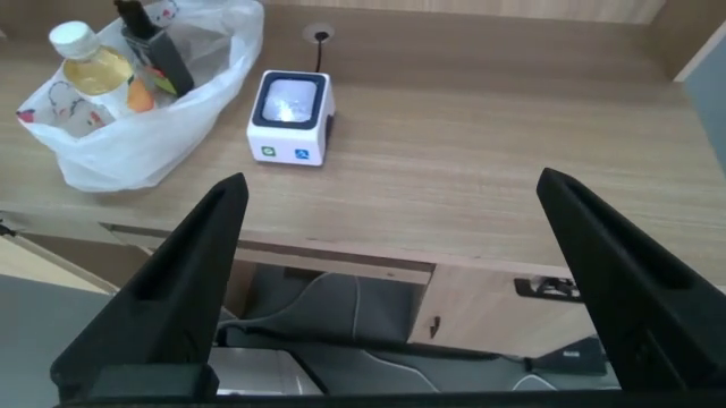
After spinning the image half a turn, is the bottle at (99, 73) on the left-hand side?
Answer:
No
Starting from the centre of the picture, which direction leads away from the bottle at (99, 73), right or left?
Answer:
Right
